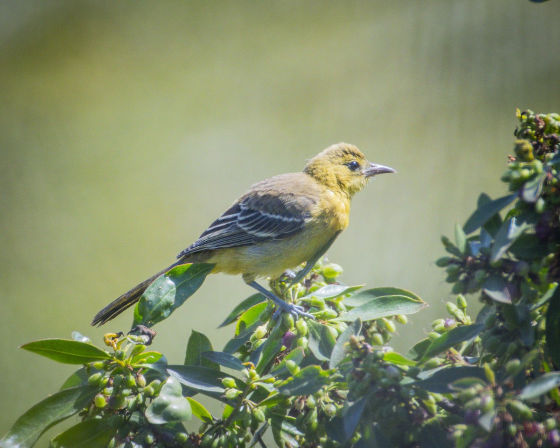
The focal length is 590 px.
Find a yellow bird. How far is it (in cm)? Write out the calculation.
Position in the image: (277, 226)
Edges: (93, 324), (382, 165)
Apparent size = √((382 − 93)² + (324 − 165)²) = 330 px
Real size ≈ 17.6 cm
Depth = focal length × real size ÷ apparent size = 590 × 17.6 ÷ 330 = 31.5 cm
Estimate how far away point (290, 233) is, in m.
0.310
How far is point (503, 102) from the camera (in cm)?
38.4
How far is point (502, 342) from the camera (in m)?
0.177
